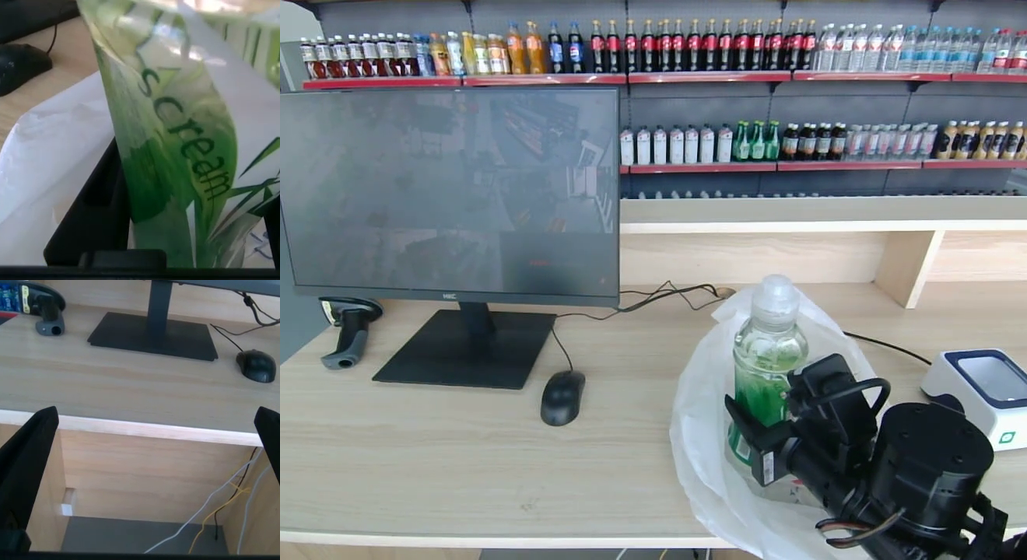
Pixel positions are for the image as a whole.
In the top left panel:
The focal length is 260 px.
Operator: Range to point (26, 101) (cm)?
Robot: It's 28.5 cm away.
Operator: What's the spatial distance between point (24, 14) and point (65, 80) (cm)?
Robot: The distance is about 15.6 cm.
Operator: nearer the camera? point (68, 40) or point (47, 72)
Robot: Going with point (47, 72).
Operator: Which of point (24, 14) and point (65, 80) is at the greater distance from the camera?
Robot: The farther one is point (24, 14).
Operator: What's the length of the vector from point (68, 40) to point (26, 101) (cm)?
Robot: My estimate is 13.2 cm.
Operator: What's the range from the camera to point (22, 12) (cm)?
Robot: It's roughly 39.4 cm from the lens.
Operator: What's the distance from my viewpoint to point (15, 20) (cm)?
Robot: Maybe 37.5 cm.
